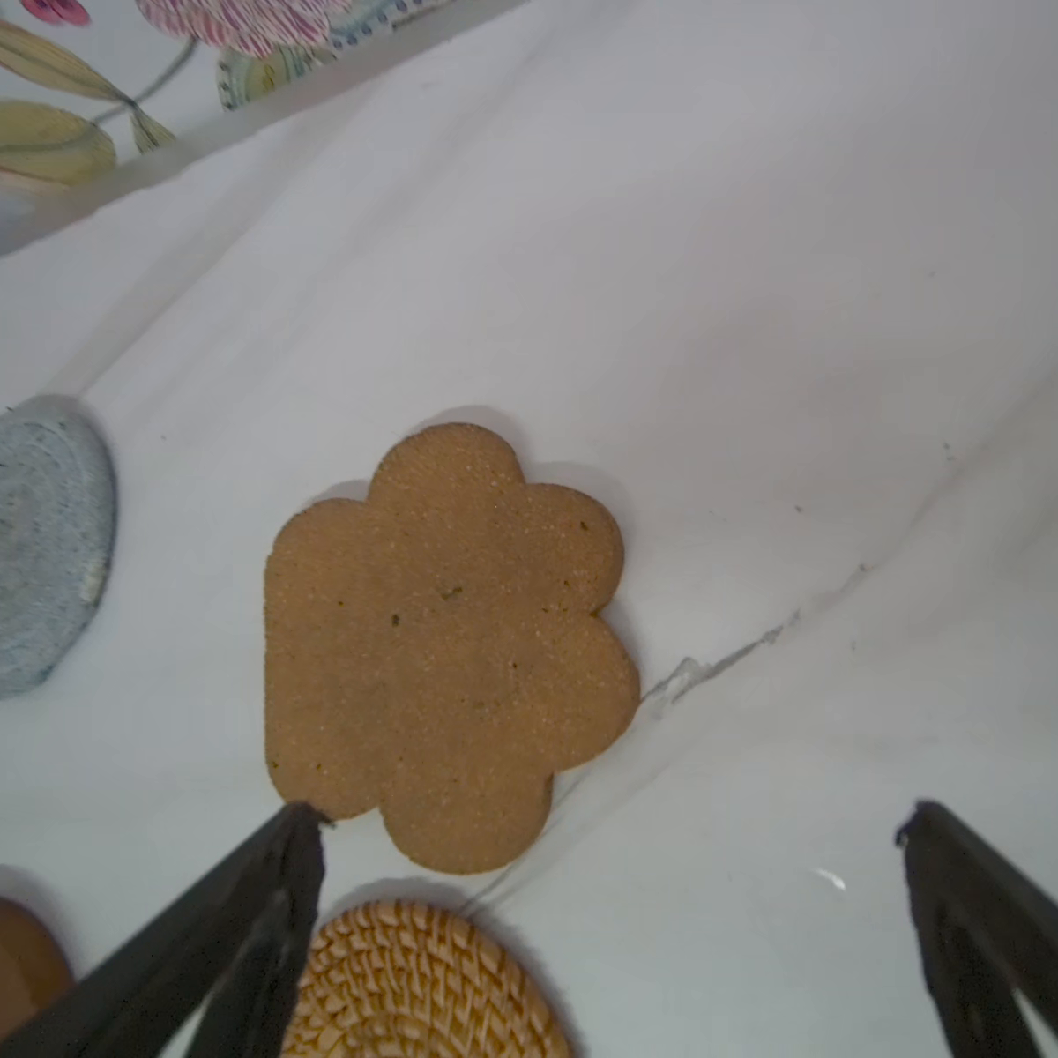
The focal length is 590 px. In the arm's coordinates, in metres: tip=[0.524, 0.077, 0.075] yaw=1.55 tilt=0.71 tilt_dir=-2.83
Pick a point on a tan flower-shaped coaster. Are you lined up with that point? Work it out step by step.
Tan flower-shaped coaster: pixel (448, 670)
Where the gripper would land if it went straight down: (676, 767)
Gap right in the picture: about -0.063 m
Gap up in the picture: about 0.022 m
Picture right, in the arm's axes = (cos(yaw), sin(yaw)) = (cos(1.55), sin(1.55)) = (0.021, 1.000)
Picture up, in the arm's axes = (-sin(yaw), cos(yaw)) = (-1.000, 0.021)
Move = gap right * picture right + gap up * picture up = -0.063 * (0.021, 1.000) + 0.022 * (-1.000, 0.021) = (-0.023, -0.063) m
Target = tip + move = (0.524, 0.077) + (-0.023, -0.063) = (0.501, 0.014) m
Distance to move = sqrt((-0.023)^2 + (-0.063)^2) = 0.067 m
Lined up (within 0.02 m)? 0.067 >= 0.02, so no
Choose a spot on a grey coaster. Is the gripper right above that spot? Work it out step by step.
Grey coaster: pixel (13, 563)
Where the gripper would land if it went straight down: (676, 767)
Gap right in the picture: about -0.253 m
Gap up in the picture: about 0.054 m
Picture right, in the arm's axes = (cos(yaw), sin(yaw)) = (cos(1.55), sin(1.55)) = (0.021, 1.000)
Picture up, in the arm's axes = (-sin(yaw), cos(yaw)) = (-1.000, 0.021)
Move = gap right * picture right + gap up * picture up = -0.253 * (0.021, 1.000) + 0.054 * (-1.000, 0.021) = (-0.059, -0.252) m
Target = tip + move = (0.524, 0.077) + (-0.059, -0.252) = (0.465, -0.175) m
Distance to move = sqrt((-0.059)^2 + (-0.252)^2) = 0.259 m
Lined up (within 0.02 m)? 0.259 >= 0.02, so no
